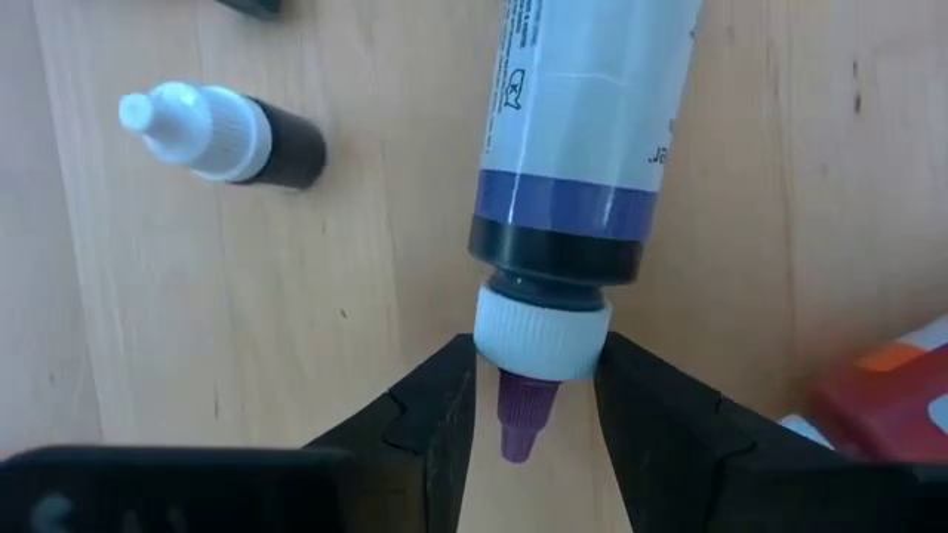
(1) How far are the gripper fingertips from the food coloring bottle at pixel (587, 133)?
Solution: 5.3 cm in a straight line.
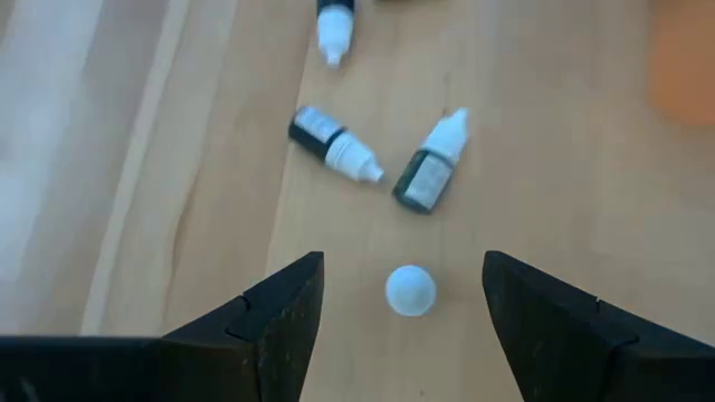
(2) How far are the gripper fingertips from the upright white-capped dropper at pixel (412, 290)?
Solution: 1.2 cm in a straight line.
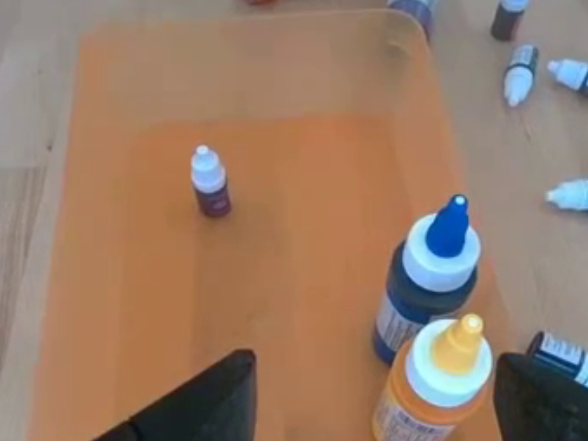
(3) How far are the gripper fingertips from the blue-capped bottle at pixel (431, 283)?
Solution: 10.8 cm in a straight line.
